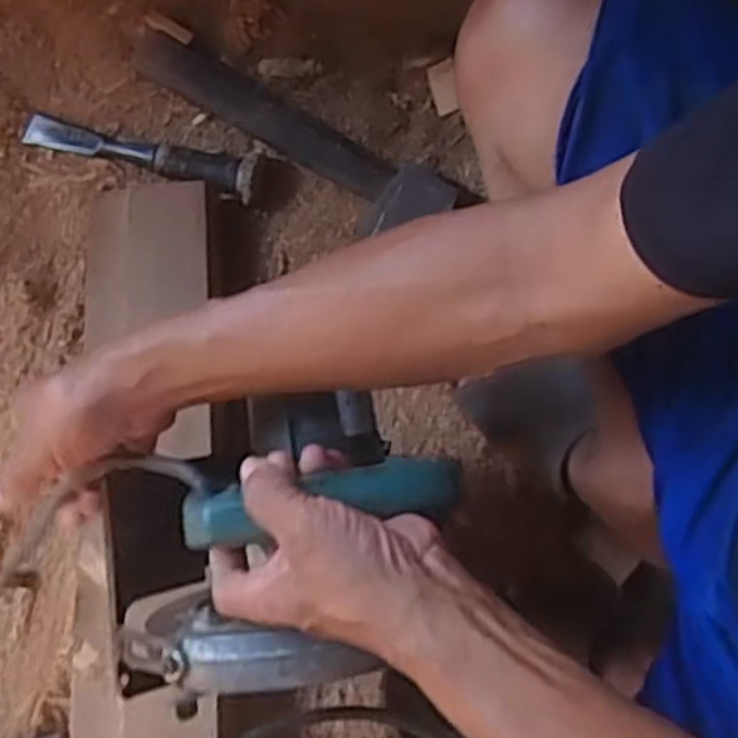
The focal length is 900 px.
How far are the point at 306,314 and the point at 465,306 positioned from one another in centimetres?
8.3

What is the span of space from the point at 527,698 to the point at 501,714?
13 millimetres

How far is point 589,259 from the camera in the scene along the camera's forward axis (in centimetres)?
40.0

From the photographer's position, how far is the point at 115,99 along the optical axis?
0.824m

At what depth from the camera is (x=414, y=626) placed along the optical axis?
1.410ft

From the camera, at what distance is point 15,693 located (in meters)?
0.741

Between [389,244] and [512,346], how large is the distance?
3.04 inches

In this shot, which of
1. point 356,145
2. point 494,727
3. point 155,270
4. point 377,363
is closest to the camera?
point 494,727

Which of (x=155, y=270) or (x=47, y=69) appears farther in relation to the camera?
(x=47, y=69)

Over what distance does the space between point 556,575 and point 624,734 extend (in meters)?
0.324

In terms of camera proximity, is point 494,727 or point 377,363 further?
point 377,363

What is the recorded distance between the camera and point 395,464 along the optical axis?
1.711ft

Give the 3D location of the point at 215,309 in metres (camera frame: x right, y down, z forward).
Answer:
(-0.083, -0.034, 0.482)

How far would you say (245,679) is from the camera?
501mm

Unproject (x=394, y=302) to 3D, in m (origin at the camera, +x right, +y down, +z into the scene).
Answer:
(0.012, -0.035, 0.441)

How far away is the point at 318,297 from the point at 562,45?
0.597 ft

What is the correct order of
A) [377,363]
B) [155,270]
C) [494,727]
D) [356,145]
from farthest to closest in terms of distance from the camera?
[356,145], [155,270], [377,363], [494,727]

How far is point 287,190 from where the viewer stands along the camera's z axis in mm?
817

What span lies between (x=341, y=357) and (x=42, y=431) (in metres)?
0.172

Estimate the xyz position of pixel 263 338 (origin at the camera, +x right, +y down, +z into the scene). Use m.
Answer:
(-0.056, -0.018, 0.474)

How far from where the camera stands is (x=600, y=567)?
0.739m

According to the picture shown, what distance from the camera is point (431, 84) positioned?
82.5cm
